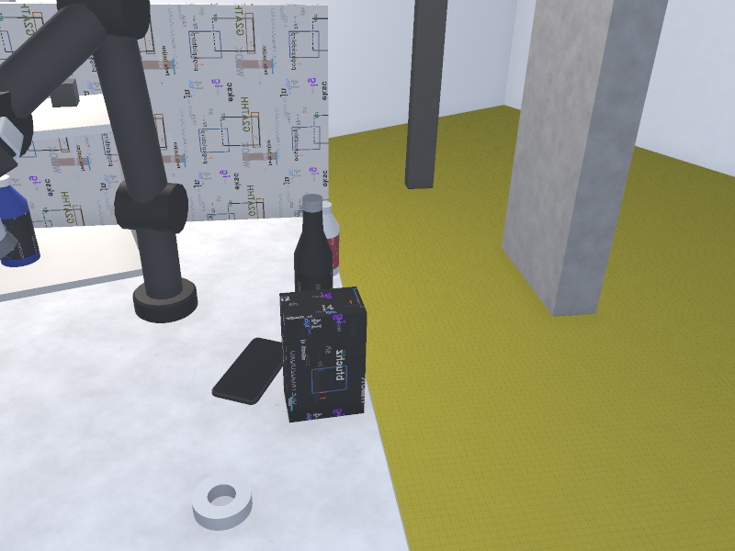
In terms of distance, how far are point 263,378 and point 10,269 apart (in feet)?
1.90

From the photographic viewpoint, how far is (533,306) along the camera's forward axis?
2324 mm

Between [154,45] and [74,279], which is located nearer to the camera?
[74,279]

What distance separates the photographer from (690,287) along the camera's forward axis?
2.47 m

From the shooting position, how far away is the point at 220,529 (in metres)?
0.73

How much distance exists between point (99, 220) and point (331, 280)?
0.67 meters

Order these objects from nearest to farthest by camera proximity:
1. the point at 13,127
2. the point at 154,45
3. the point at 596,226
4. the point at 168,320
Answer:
the point at 13,127, the point at 168,320, the point at 154,45, the point at 596,226

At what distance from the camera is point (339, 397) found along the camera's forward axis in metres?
0.88

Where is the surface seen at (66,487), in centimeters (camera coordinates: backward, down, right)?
(-77.9, 25.0, -35.5)

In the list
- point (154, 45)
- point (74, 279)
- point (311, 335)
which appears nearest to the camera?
point (311, 335)

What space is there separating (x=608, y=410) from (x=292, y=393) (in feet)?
4.18

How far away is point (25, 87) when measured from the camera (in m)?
0.79

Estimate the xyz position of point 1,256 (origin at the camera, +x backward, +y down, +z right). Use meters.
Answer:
(-0.645, -0.018, -0.358)

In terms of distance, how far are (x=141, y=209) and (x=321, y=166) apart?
1.735ft

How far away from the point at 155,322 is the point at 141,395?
7.23 inches

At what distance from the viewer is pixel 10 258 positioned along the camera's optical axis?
1198 mm

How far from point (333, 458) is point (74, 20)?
62.8 cm

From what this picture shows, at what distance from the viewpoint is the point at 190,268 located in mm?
1249

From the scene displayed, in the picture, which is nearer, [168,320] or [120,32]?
[120,32]

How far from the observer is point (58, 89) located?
3.742 ft

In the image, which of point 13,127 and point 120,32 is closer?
point 13,127

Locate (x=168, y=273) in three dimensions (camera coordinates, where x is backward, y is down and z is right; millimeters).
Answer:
(-1067, -4, -322)

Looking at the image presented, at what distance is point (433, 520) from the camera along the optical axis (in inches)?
59.08
